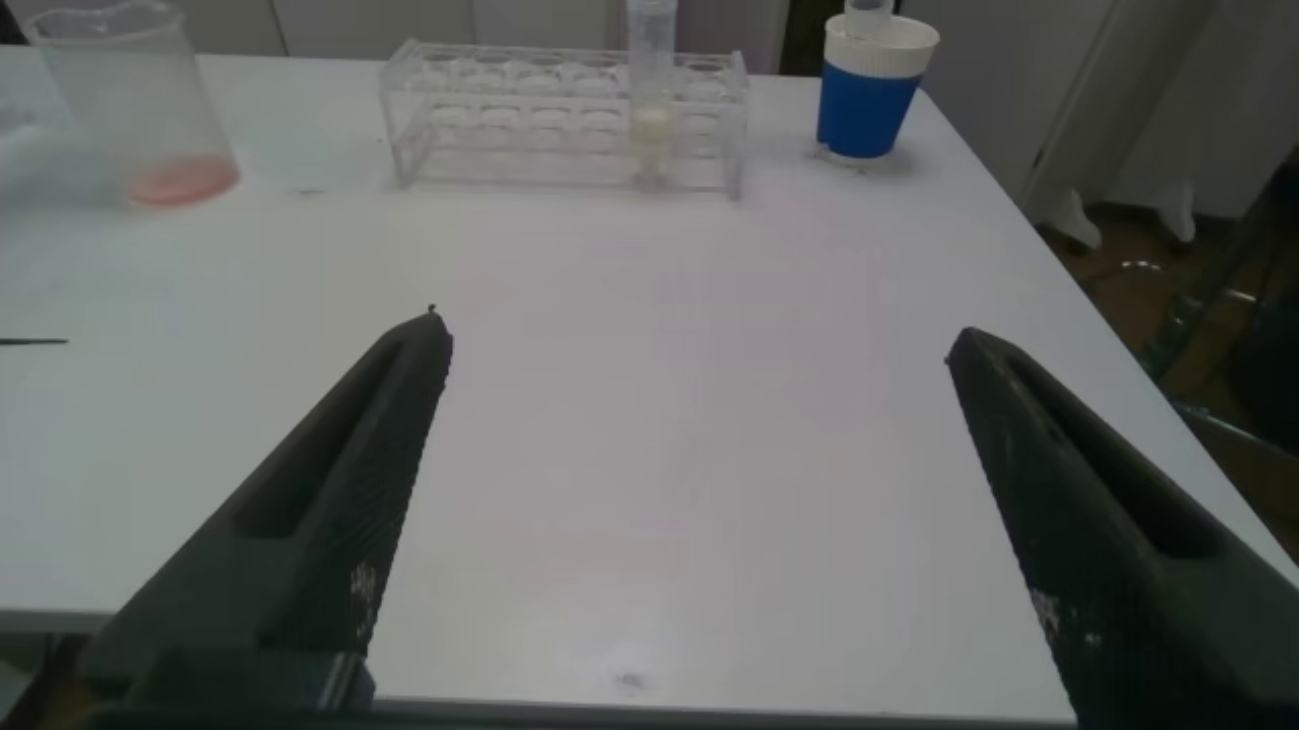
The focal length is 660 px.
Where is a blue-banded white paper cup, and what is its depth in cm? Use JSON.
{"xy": [877, 63], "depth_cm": 44.2}
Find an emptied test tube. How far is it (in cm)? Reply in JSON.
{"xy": [656, 142], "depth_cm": 44.0}
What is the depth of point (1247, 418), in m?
1.271
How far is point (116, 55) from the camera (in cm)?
36.9
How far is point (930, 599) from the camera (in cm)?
24.1
